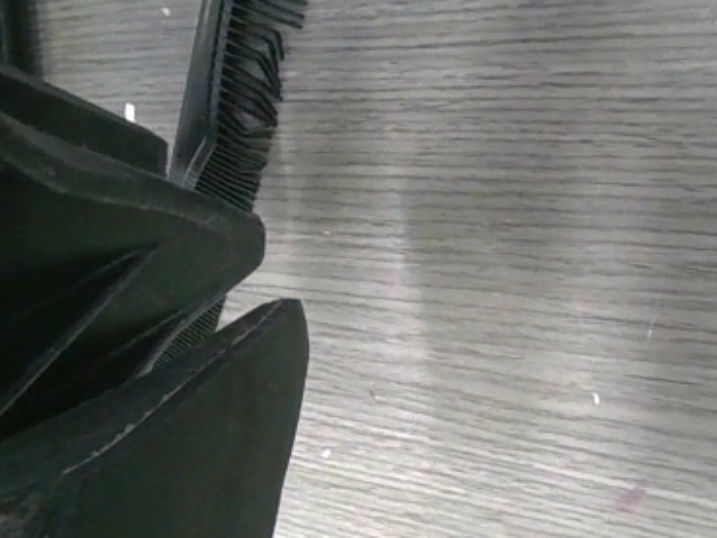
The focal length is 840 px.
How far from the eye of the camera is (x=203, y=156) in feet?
0.69

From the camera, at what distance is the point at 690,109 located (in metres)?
0.14

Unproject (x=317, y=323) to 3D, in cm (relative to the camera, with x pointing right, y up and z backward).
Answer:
(-0.9, -1.3, -20.5)

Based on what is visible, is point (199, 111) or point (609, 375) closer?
point (609, 375)

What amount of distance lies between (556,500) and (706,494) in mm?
34

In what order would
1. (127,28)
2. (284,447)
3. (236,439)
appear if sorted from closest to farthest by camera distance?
(236,439) → (284,447) → (127,28)

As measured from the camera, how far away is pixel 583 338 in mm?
164

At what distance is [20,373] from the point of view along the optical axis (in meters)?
0.14

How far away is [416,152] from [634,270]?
5.2 cm

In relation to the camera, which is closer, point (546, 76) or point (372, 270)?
point (546, 76)

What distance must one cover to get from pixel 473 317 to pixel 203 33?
0.293ft

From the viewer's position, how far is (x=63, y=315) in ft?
0.48

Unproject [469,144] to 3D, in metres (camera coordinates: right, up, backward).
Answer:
(0.023, 0.025, -0.169)

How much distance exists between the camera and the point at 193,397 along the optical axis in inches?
4.63

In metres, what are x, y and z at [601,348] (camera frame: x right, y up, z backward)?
(0.049, -0.016, -0.163)

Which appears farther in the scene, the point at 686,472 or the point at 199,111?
the point at 199,111

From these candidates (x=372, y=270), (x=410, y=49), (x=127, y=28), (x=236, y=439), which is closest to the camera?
(x=236, y=439)

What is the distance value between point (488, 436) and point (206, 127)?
97mm

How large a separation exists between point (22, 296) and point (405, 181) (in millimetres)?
76

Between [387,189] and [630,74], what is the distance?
5.9 cm

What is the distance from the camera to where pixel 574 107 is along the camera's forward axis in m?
0.15

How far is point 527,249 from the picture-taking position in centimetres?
16.7

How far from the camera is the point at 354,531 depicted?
0.710 ft
